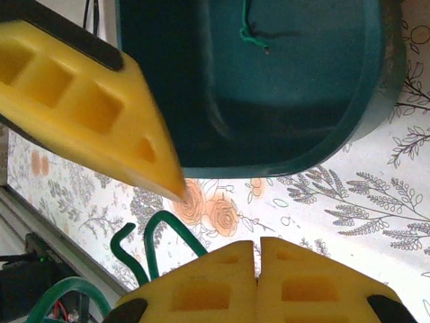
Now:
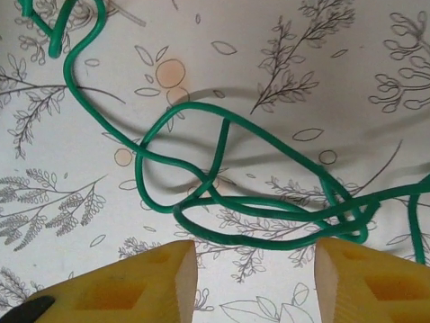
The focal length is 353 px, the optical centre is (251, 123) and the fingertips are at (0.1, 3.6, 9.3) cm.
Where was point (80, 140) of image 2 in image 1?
out of view
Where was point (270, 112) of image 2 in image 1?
out of view
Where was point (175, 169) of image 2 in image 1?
out of view
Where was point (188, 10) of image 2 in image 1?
out of view
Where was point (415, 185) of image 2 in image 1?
out of view
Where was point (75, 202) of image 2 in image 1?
[429, 230]
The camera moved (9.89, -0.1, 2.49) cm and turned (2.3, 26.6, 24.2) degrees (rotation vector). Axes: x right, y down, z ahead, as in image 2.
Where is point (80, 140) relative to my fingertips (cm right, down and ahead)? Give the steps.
Match in image 1: out of view, so can't triangulate
Depth ≈ 15.3 cm
Right of the camera = (x - centre x) × depth / focal length = (80 - 251) × 15.3 / 353 = -7.4 cm
Down from the camera = (y - centre y) × depth / focal length = (140 - 123) × 15.3 / 353 = 0.7 cm
From the fingertips = (right, down, depth) - fingertips = (-7.4, 0.7, 15.3) - (0.1, 3.6, 9.3) = (-7.5, -2.9, 6.0) cm
Between the fingers? no
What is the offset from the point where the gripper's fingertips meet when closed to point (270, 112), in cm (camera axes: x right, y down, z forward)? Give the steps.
Match in image 1: out of view, so can't triangulate
Depth ≈ 13.3 cm
Right of the camera = (x - centre x) × depth / focal length = (270 - 251) × 13.3 / 353 = 0.7 cm
Down from the camera = (y - centre y) × depth / focal length = (112 - 123) × 13.3 / 353 = -0.4 cm
From the fingertips = (right, down, depth) - fingertips = (0.7, -0.4, 13.3) - (0.1, 3.6, 9.3) = (0.6, -4.0, 4.0) cm
Between the fingers? no
